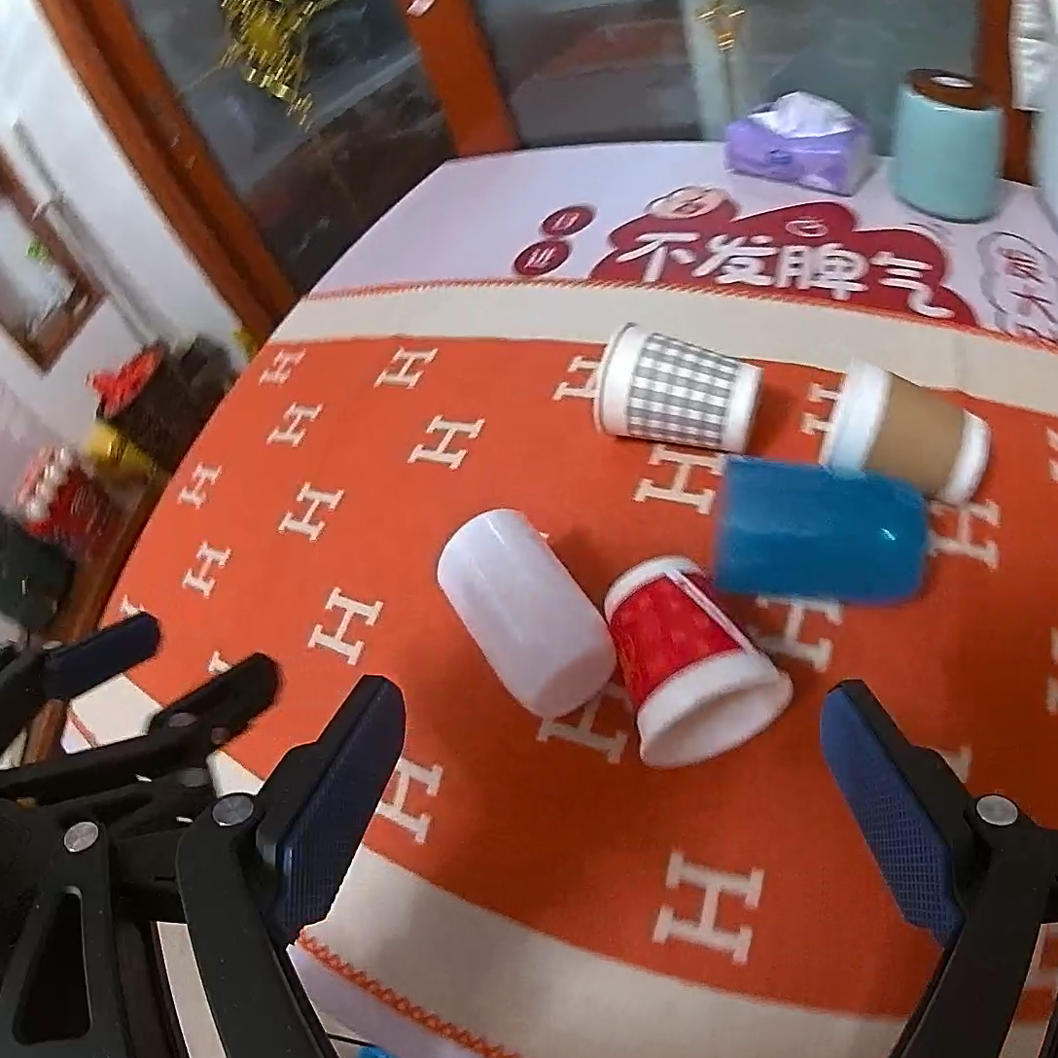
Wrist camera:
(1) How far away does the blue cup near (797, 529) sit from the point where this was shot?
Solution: Roughly 27.4 cm.
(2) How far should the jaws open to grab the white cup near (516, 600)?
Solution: Somewhere near 5.9 cm.
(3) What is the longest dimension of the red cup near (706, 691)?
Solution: Estimated 9.9 cm.
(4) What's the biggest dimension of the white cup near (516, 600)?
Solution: That's around 10.8 cm.
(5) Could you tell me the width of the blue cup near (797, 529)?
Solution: 6.4 cm, roughly.
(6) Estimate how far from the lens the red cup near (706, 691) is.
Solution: It's roughly 22.9 cm from the lens.
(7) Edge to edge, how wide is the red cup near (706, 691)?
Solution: roughly 5.8 cm
